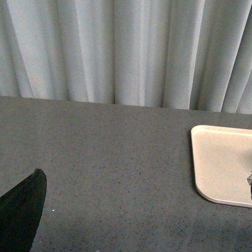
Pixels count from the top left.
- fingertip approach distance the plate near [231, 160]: 12.3 in.
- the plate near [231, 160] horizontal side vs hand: Right.
